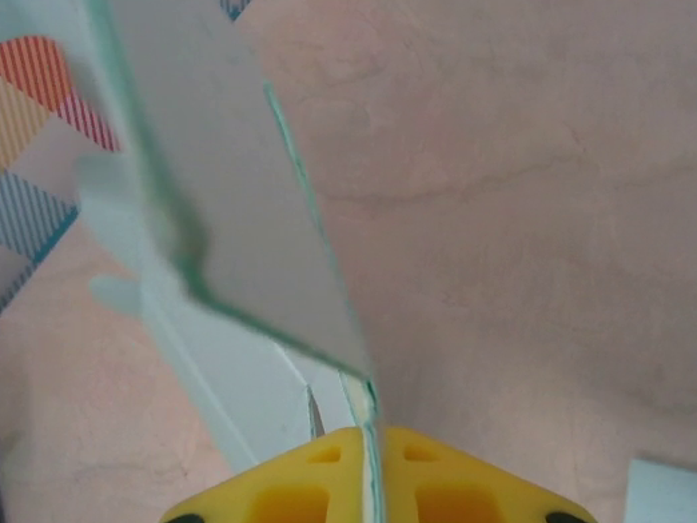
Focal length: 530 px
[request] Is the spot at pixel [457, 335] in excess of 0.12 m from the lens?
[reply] yes
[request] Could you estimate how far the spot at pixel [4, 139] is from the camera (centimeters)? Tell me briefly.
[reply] The depth of the spot at pixel [4, 139] is 62.5 cm.
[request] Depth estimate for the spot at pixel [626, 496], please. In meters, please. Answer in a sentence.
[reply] The range from the camera to the spot at pixel [626, 496] is 0.193 m.
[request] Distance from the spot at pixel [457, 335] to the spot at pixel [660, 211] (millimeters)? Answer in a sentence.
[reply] The vector from the spot at pixel [660, 211] to the spot at pixel [457, 335] has a length of 112 mm.
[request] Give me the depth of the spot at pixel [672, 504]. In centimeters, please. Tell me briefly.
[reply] The spot at pixel [672, 504] sits 18.4 cm from the camera.
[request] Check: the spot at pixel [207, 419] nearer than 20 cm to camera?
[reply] no
